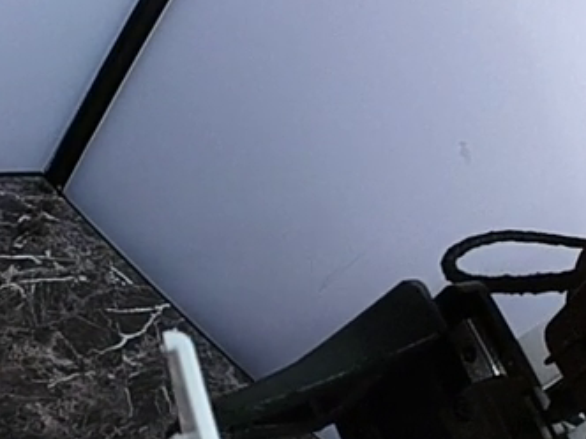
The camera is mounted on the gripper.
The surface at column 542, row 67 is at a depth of 26.9 inches.
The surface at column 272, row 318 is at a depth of 33.3 inches.
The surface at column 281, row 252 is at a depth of 32.9 inches.
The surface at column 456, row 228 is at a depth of 29.3 inches.
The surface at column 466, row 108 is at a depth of 28.6 inches.
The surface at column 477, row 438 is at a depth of 6.2 inches.
